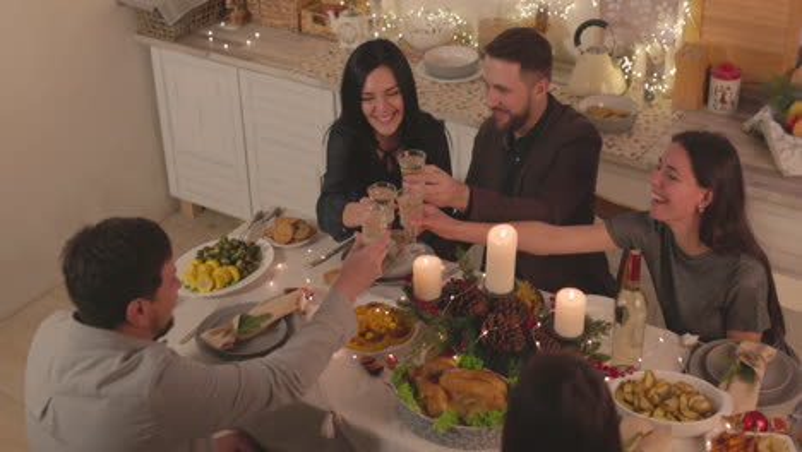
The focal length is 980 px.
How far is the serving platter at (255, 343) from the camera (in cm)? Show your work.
Edge pixels: (193, 338), (295, 320)
Actual span across the line of sight ~ 23.8 cm
Apparent span = sqrt((295 - 193)**2 + (338 - 320)**2) = 104 px
Distance from the camera = focal length * actual span / apparent span = 980 * 23.8 / 104 = 224.3 cm
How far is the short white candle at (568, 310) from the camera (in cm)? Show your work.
Edge pixels: (572, 287), (567, 339)
Actual span across the line of sight ~ 10.7 cm
Apparent span = sqrt((572 - 567)**2 + (339 - 287)**2) = 52 px
Distance from the camera = focal length * actual span / apparent span = 980 * 10.7 / 52 = 201.7 cm
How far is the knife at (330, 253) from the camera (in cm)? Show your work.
Edge pixels: (309, 267), (355, 238)
Actual span across the line of sight ~ 14.6 cm
Apparent span = sqrt((355 - 309)**2 + (267 - 238)**2) = 54 px
Distance from the camera = focal length * actual span / apparent span = 980 * 14.6 / 54 = 265.0 cm
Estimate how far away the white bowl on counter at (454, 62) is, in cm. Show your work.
Edge pixels: (422, 62), (479, 62)
Actual span across the line of sight ~ 21.5 cm
Apparent span = 479 - 422 = 57 px
Distance from the camera = focal length * actual span / apparent span = 980 * 21.5 / 57 = 369.6 cm
